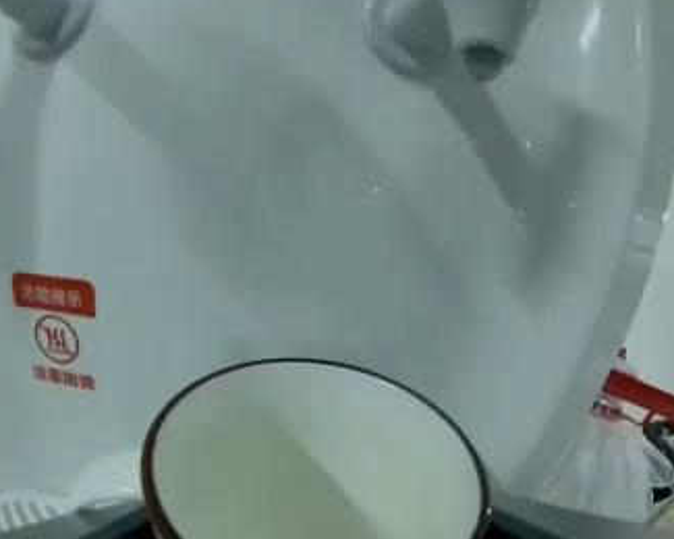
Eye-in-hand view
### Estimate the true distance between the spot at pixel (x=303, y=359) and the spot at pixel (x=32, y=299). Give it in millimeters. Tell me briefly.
It's about 97 millimeters.

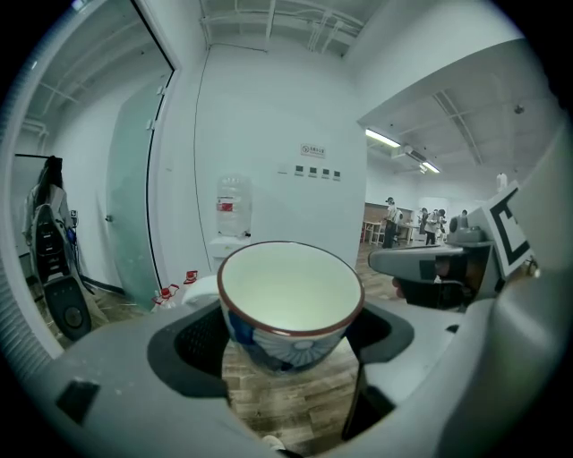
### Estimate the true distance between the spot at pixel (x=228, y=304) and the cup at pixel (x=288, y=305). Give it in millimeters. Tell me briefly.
It's about 33 millimeters.

